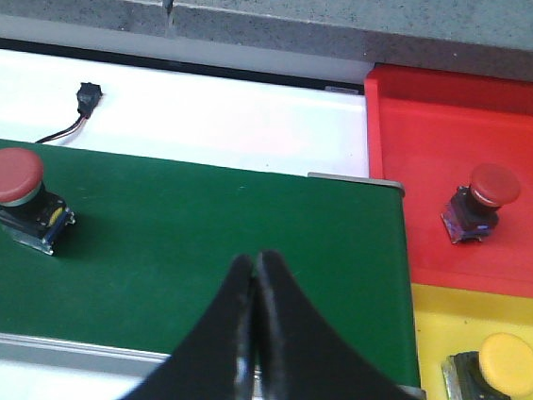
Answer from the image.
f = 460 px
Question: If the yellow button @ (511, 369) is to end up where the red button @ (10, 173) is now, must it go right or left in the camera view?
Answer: left

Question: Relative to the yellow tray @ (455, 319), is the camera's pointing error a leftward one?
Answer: yes

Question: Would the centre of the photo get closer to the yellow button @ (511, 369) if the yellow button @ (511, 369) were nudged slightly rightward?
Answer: no

